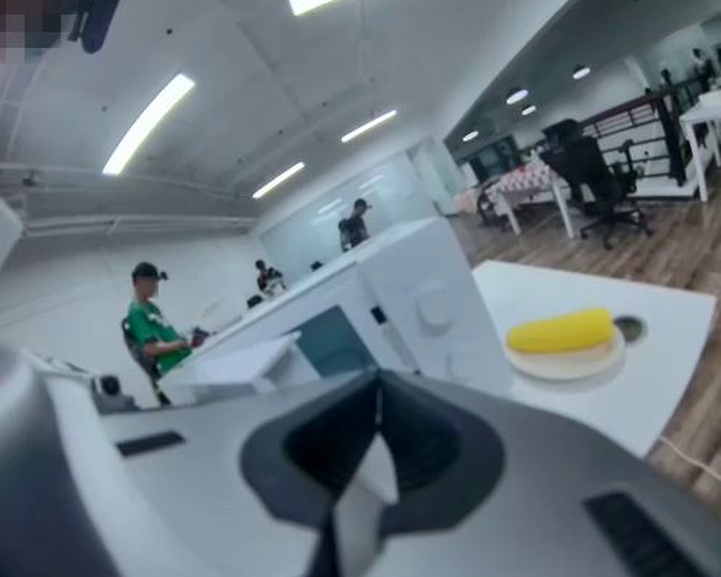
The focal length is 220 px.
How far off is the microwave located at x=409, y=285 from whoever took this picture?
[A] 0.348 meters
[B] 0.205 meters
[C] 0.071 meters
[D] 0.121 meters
B
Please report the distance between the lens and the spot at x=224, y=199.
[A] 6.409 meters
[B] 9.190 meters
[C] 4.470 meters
C
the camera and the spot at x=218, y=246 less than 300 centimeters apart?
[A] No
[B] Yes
A
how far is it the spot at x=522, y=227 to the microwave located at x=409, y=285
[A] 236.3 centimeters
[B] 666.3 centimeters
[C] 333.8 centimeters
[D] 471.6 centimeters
C
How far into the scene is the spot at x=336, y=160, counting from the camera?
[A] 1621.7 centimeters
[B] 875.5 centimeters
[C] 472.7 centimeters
C
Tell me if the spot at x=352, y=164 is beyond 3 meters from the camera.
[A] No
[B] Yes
B
